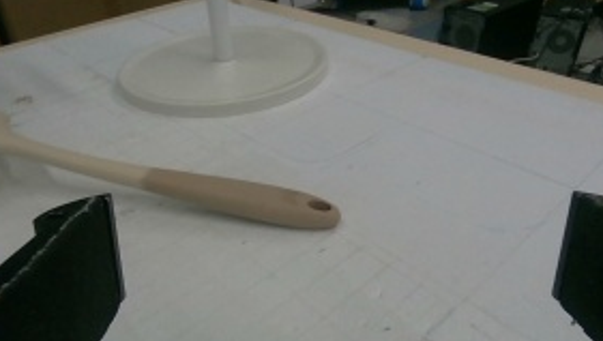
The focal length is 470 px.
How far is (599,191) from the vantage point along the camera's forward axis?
0.29 metres

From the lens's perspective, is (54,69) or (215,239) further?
(54,69)

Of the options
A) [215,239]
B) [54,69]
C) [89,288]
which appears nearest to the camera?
[89,288]

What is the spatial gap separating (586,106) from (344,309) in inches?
11.43

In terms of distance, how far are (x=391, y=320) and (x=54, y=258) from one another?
17.5 centimetres

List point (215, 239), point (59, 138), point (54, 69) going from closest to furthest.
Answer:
point (215, 239) < point (59, 138) < point (54, 69)

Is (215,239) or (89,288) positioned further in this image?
(215,239)

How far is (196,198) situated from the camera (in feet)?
0.90

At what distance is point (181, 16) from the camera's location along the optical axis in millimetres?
654

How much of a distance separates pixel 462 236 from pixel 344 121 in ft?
0.50

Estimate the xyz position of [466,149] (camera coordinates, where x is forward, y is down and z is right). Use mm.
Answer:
(337, -15, 117)

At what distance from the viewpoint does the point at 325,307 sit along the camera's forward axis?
0.22m

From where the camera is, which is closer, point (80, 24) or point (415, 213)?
point (415, 213)

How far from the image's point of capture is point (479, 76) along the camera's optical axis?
1.447ft

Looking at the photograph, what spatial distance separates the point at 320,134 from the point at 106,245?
28.3 cm

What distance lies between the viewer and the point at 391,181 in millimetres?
307

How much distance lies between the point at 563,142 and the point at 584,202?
0.968 feet

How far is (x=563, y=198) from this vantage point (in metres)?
0.29

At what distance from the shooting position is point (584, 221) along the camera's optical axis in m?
0.08

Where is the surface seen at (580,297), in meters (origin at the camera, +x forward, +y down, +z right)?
(0.082, 0.022, 0.049)

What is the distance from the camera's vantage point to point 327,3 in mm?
2936

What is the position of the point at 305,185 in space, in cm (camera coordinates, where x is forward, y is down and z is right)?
(30.6, 1.0, 0.3)

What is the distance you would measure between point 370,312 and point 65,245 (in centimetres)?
17.1
